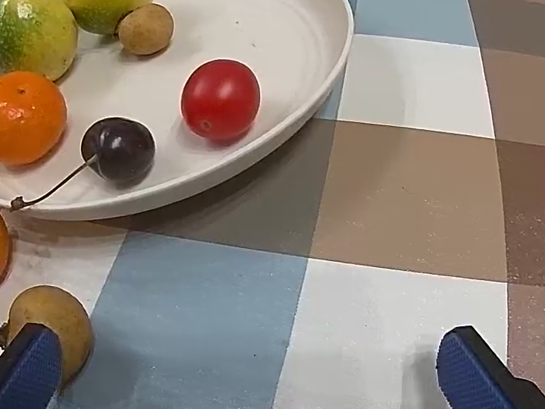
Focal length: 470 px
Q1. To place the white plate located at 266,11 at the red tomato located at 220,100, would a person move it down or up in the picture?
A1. down

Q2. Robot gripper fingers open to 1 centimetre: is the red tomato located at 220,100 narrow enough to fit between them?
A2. No

